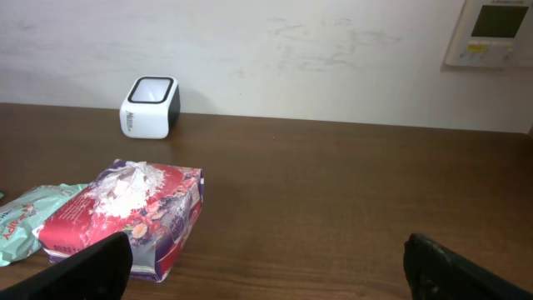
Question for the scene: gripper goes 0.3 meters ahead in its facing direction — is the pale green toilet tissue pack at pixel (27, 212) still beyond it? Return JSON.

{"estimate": false}

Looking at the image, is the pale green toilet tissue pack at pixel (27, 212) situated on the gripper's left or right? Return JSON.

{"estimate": "left"}

